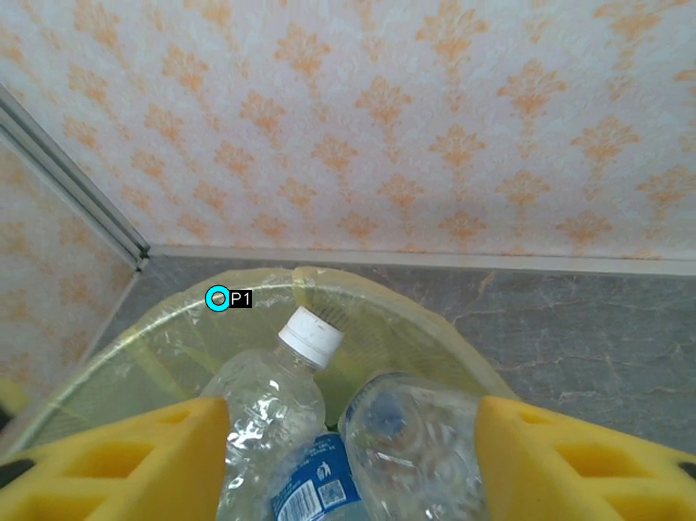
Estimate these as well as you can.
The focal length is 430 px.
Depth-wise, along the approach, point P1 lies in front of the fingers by 14 centimetres.
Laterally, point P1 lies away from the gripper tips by 8 centimetres to the left.
